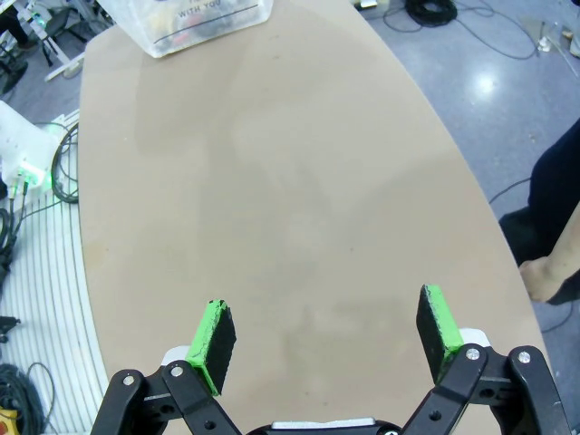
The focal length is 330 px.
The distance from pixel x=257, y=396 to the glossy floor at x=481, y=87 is 1.672 m.
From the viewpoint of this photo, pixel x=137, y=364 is 0.396 m away.
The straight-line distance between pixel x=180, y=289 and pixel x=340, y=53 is 0.459 m.
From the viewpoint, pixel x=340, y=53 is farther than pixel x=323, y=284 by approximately 0.105 m.
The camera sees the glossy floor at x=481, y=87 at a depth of 1.352 m.
